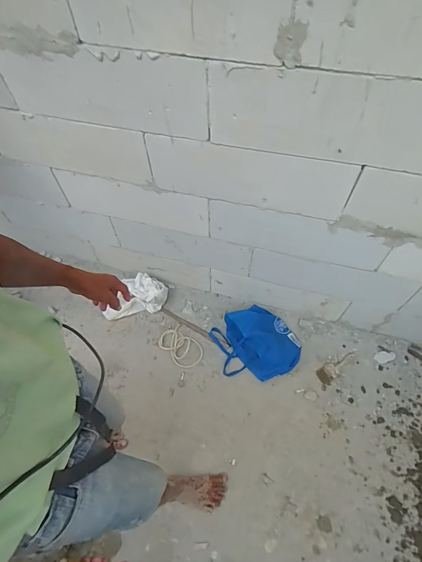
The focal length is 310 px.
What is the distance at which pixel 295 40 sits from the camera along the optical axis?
1.993ft

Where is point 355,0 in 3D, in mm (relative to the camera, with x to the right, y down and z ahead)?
(247, -481, 529)

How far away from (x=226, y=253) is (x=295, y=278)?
0.30 meters

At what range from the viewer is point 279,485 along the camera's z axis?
1111mm

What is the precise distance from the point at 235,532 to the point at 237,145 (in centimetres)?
123.6

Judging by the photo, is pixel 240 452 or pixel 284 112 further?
pixel 240 452

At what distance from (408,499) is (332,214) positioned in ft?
3.41

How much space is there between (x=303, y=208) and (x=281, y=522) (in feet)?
3.45

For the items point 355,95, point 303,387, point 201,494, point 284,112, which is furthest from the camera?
point 303,387

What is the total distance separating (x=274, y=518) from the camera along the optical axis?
1059 mm

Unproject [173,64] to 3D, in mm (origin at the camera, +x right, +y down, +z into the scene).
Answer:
(-87, -502, 717)

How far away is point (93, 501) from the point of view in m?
0.53

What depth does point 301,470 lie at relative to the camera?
44.65 inches

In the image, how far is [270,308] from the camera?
1.48 meters

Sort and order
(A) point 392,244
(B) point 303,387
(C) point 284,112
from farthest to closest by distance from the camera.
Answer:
(B) point 303,387
(A) point 392,244
(C) point 284,112

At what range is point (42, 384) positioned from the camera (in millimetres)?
391

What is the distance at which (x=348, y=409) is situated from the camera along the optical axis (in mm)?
1256

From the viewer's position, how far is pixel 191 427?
1.22 metres

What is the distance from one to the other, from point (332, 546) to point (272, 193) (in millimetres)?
1168

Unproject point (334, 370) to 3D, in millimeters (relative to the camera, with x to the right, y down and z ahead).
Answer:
(532, 384, 1334)

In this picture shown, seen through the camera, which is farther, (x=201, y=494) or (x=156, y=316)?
(x=156, y=316)

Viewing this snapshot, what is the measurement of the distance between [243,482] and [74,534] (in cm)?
76.0

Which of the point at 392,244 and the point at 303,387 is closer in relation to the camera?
the point at 392,244
